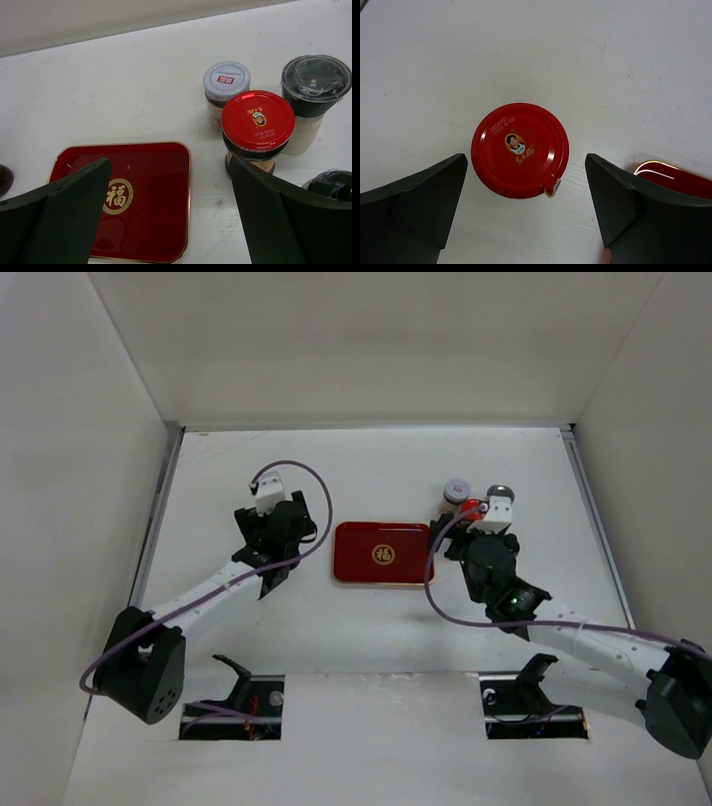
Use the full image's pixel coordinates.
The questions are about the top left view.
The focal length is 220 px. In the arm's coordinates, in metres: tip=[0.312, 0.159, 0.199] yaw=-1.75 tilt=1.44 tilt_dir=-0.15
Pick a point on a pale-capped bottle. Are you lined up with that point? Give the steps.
Pale-capped bottle: pixel (226, 81)
Going straight down, the gripper lands at: (205, 216)
Offset right in the picture ~ 0.054 m
Offset up in the picture ~ 0.142 m
Picture right, in the arm's axes = (cos(yaw), sin(yaw)) = (cos(-1.75), sin(-1.75)) = (-0.178, -0.984)
Picture up, in the arm's axes = (-sin(yaw), cos(yaw)) = (0.984, -0.178)
Move = offset right * picture right + offset up * picture up = 0.054 * (-0.178, -0.984) + 0.142 * (0.984, -0.178) = (0.130, -0.078) m
Goal = tip + move = (0.312, 0.159) + (0.130, -0.078) = (0.442, 0.081) m
Distance to move = sqrt(0.130**2 + (-0.078)**2) = 0.152 m
Lined up (within 0.02 m)? 0.152 >= 0.02, so no
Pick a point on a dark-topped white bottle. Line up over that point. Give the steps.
Dark-topped white bottle: pixel (315, 77)
Going straight down, the gripper lands at: (205, 216)
Offset right in the picture ~ 0.136 m
Offset up in the picture ~ 0.096 m
Picture right, in the arm's axes = (cos(yaw), sin(yaw)) = (cos(-1.75), sin(-1.75)) = (-0.178, -0.984)
Picture up, in the arm's axes = (-sin(yaw), cos(yaw)) = (0.984, -0.178)
Move = offset right * picture right + offset up * picture up = 0.136 * (-0.178, -0.984) + 0.096 * (0.984, -0.178) = (0.070, -0.151) m
Goal = tip + move = (0.312, 0.159) + (0.070, -0.151) = (0.382, 0.008) m
Distance to move = sqrt(0.070**2 + (-0.151)**2) = 0.166 m
Lined up to begin with (within 0.02 m)? 0.166 >= 0.02, so no
